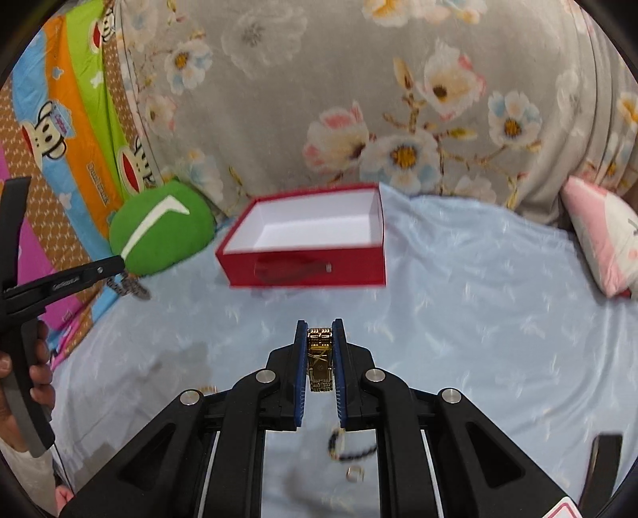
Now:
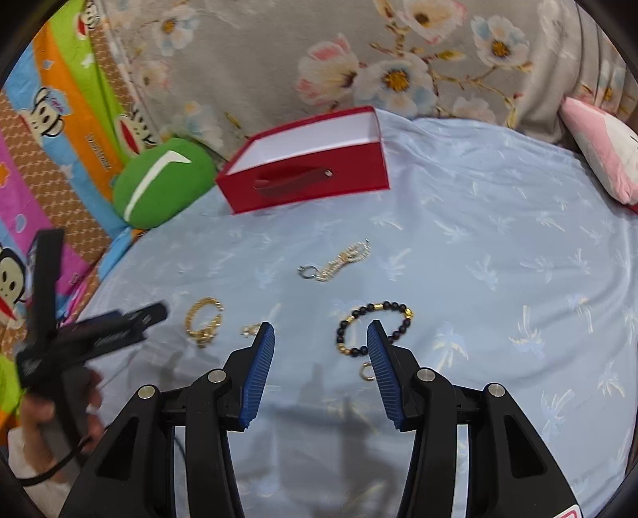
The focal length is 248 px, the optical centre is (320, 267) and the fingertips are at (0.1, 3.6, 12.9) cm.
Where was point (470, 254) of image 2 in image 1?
[452, 370]
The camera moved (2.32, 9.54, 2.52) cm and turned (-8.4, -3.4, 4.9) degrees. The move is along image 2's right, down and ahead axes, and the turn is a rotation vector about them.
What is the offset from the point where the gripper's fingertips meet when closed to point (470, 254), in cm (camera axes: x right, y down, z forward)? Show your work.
Same point in image 1: (452, 370)
Lens distortion: too large to triangulate
Estimated depth ≈ 24.9 cm
Right of the camera ≈ 17.4 cm
Down from the camera ≈ -1.6 cm
Offset = (right, down, depth) - fingertips = (17.4, -1.6, 24.9) - (0.1, 3.6, 12.9) = (17.3, -5.2, 12.0) cm
Between the fingers? no
